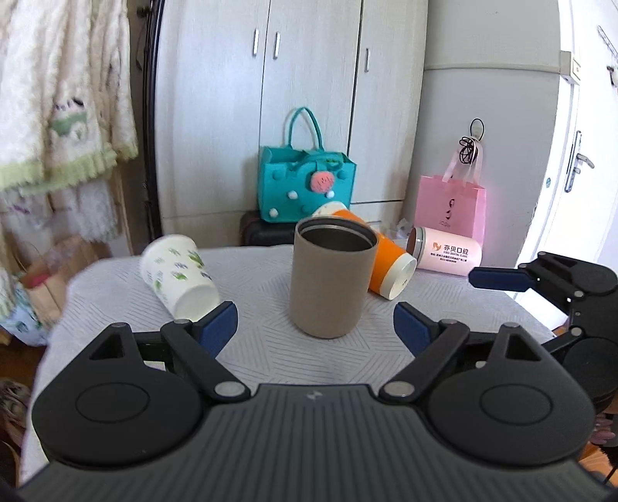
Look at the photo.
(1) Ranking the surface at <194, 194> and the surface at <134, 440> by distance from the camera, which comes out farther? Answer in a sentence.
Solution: Out of the surface at <194, 194> and the surface at <134, 440>, the one further from the camera is the surface at <194, 194>.
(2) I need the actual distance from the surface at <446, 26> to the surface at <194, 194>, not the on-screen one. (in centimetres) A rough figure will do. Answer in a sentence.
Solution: The distance separating the surface at <446, 26> and the surface at <194, 194> is roughly 121 cm.
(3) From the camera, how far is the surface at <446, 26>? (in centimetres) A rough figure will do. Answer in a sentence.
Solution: From the viewpoint of this photo, the surface at <446, 26> is 86 cm away.
